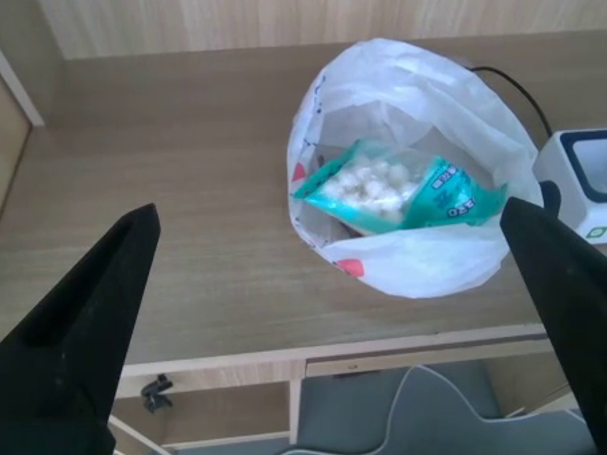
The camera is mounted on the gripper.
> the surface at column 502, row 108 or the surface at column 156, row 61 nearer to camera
The surface at column 502, row 108
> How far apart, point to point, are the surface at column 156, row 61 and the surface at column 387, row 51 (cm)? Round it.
About 33 cm
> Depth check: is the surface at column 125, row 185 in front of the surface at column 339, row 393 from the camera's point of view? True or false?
True
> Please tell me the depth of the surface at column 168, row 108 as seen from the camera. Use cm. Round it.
About 58 cm
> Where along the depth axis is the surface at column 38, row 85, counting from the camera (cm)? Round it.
About 54 cm
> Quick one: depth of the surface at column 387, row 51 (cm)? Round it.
About 52 cm
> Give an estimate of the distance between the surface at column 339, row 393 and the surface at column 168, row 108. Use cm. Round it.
About 79 cm
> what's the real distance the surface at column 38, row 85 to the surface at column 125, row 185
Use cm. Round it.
About 19 cm
